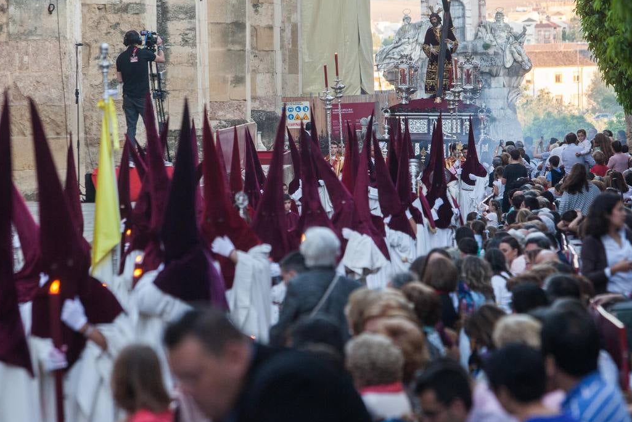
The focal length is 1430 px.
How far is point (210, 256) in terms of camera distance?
8.59 meters

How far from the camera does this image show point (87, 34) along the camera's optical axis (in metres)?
17.9

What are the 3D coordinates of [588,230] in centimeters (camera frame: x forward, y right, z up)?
(837, 160, -11)

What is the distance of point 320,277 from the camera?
6989 millimetres

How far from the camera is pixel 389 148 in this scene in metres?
15.2

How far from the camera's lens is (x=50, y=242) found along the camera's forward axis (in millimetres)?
6927

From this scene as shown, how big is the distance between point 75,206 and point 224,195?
101cm

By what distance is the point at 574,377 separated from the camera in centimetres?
480

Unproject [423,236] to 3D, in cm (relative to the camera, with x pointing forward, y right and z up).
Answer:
(1384, 104, -25)

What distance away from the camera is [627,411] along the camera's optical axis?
477 centimetres

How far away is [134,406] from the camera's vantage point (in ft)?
15.2

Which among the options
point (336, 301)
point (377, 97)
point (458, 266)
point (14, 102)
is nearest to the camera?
point (336, 301)

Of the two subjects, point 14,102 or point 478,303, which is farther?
point 14,102

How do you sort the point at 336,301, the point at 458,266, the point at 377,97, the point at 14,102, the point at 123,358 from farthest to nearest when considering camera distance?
the point at 377,97 > the point at 14,102 > the point at 458,266 > the point at 336,301 > the point at 123,358

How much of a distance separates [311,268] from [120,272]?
2.20 meters

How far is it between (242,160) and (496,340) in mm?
13246

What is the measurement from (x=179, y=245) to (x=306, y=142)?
3966mm

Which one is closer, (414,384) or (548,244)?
(414,384)

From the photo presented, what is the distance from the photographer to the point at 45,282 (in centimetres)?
705

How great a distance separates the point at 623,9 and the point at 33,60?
27.8 feet

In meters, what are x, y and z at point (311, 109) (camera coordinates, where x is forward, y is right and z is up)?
(22.06, -0.08, 1.56)

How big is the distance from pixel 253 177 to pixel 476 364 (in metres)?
6.32

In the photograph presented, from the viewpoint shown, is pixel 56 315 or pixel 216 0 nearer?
pixel 56 315
